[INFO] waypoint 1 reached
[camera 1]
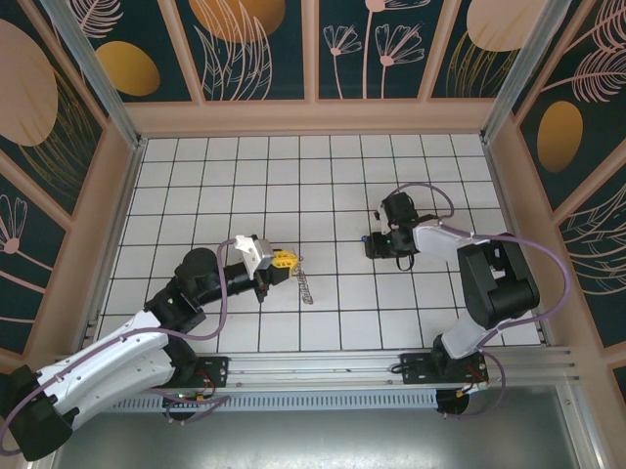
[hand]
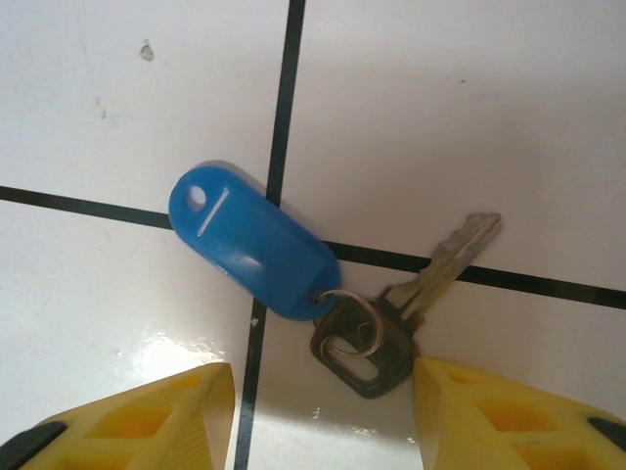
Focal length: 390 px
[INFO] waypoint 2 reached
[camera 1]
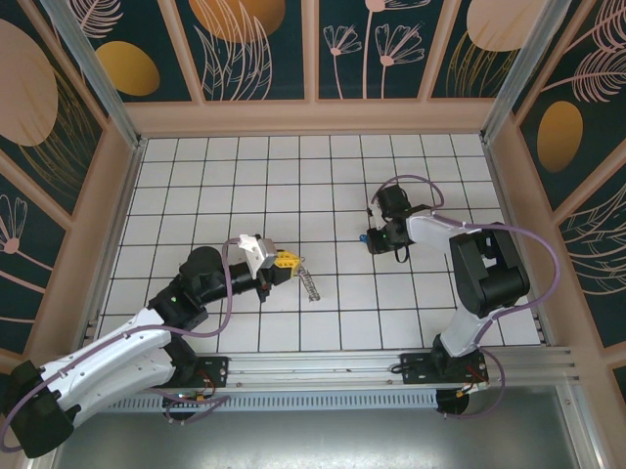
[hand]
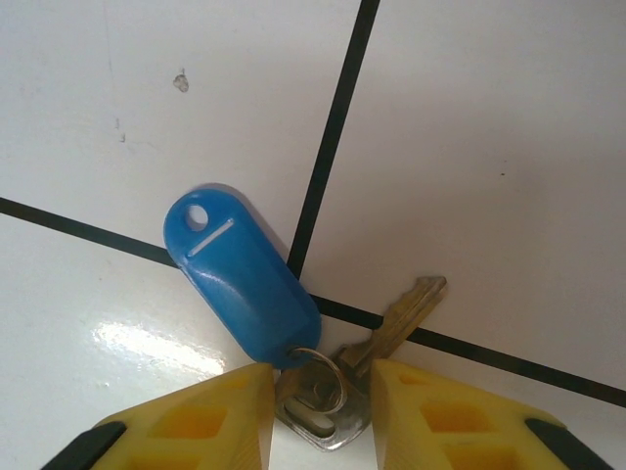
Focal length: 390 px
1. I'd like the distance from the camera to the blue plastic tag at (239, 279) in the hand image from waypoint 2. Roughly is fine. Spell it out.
ninety-two millimetres
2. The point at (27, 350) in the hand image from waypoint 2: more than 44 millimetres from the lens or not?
yes
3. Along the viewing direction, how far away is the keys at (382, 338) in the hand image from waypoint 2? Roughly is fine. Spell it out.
ninety-three millimetres
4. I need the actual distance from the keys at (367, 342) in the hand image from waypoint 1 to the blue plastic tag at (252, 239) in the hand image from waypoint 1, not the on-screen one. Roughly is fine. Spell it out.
thirty-seven millimetres
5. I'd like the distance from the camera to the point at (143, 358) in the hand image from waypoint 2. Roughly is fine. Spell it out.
one hundred one millimetres
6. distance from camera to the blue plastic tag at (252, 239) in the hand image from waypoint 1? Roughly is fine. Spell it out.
ninety-three millimetres
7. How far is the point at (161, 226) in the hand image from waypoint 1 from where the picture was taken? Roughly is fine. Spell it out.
one hundred one millimetres
